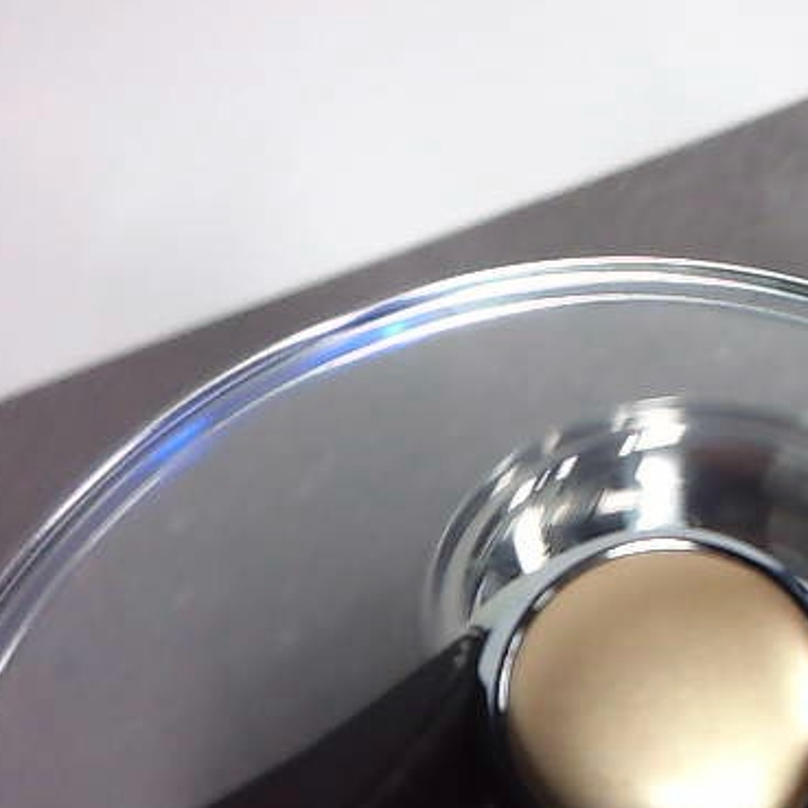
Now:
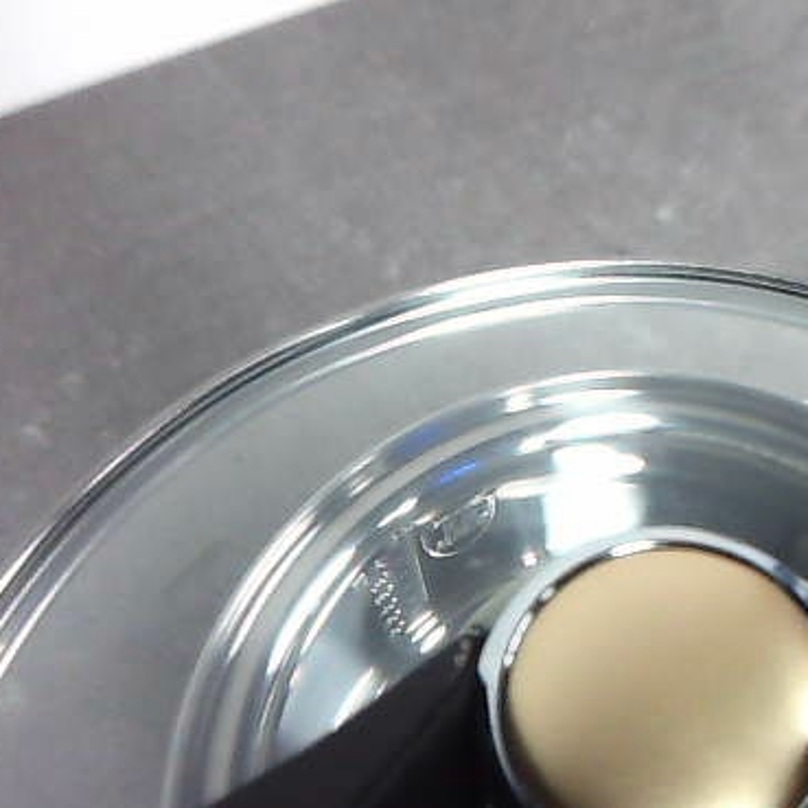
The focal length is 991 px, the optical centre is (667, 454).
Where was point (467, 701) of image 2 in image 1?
on the gripper
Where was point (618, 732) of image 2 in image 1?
moved
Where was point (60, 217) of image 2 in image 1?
hidden
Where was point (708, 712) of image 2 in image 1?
moved
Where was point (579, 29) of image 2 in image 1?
[662, 226]
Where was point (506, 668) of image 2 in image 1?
moved
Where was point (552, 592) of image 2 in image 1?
moved
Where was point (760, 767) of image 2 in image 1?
moved
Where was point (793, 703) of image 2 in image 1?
moved
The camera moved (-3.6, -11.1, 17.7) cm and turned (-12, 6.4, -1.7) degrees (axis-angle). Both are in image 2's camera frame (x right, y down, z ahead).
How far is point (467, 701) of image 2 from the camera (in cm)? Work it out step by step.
Match in image 1: it moves with the camera, so can't triangulate
Depth: about 10.9 cm
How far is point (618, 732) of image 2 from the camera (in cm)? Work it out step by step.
Match in image 1: it moved, so can't triangulate
Depth: about 10.5 cm
